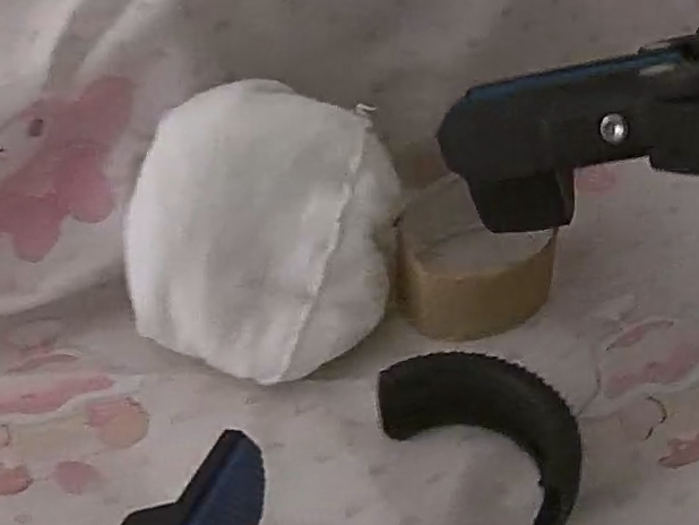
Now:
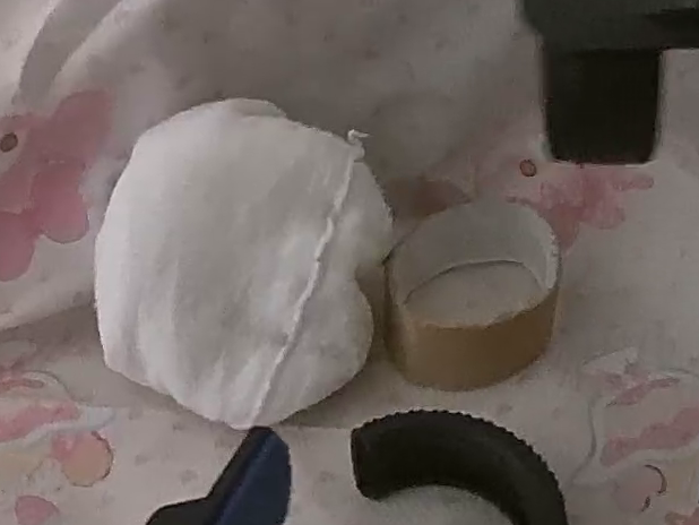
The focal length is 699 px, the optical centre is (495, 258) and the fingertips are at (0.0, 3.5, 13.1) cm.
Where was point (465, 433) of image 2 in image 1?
[481, 374]
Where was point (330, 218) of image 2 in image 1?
[347, 183]
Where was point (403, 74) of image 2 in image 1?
[404, 52]
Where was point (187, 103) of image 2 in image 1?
[204, 85]
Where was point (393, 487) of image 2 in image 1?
[416, 428]
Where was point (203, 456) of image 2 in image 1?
[235, 412]
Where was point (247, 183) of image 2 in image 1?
[268, 156]
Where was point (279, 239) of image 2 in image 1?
[301, 205]
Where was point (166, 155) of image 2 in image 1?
[190, 134]
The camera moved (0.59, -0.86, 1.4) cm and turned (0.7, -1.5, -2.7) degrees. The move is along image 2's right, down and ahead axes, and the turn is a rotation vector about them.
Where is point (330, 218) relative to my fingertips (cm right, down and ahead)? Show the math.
In image 1: (347, 183)
Lens distortion: small
Corrected for the turn = (347, 183) rotated by (-0.7, 1.5, 2.7) degrees = (370, 186)
Disparity in x = 370 − 330 = 40 px
Pixels from centre = 370 − 495 = -125 px
Depth = (focal length × move right − pixels from centre × move ahead) / disparity = (699 × 0.59 − (-125) × 1.4) / 40 = (412.41 − (-175)) / 40 = 587.41 / 40 = 14.7 cm
Right of the camera = (x − centre x) × depth / focal length = (330 − 495) × 14.7 / 699 = -3.5 cm
Down from the camera = (y − centre y) × depth / focal length = (218 − 258) × 14.7 / 699 = -0.8 cm
From the fingertips = (right, down, depth) − fingertips = (-3.5, -0.8, 14.7) − (0.0, 3.5, 13.1) = (-3.5, -4.3, 1.6) cm
Between the fingers? no
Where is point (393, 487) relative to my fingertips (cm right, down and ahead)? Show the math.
In image 1: (416, 428)
Lens distortion: too large to triangulate
Estimated depth ≈ 14.2 cm
Right of the camera ≈ -2.2 cm
Down from the camera ≈ 4.9 cm
From the fingertips = (right, down, depth) − fingertips = (-2.2, 4.9, 14.2) − (0.0, 3.5, 13.1) = (-2.2, 1.4, 1.1) cm
Between the fingers? maybe
